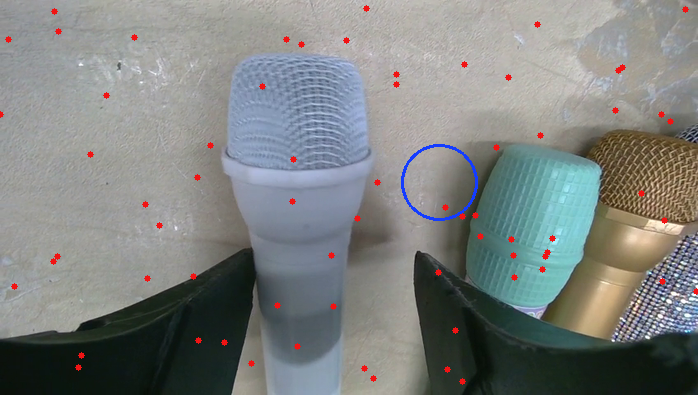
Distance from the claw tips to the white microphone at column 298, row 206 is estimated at 0.045 m.
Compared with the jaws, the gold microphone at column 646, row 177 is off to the right.
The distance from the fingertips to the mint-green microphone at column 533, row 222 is 0.078 m.
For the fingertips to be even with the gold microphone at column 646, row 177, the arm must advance 0.015 m.
